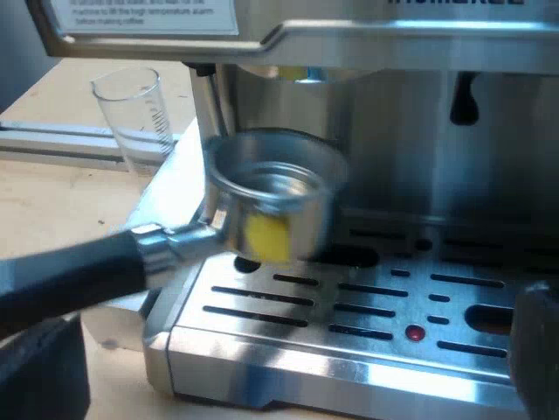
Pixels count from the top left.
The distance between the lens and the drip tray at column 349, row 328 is 30.9 centimeters.
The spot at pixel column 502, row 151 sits 31.9 centimeters from the camera.
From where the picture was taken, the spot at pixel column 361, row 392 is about 29.2 centimeters away.
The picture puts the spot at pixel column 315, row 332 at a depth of 30.8 centimeters.
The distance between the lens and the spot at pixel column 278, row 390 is 31.0 centimeters.
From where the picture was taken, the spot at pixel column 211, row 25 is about 18.3 centimeters away.
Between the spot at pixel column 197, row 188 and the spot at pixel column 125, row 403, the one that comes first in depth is the spot at pixel column 125, row 403.
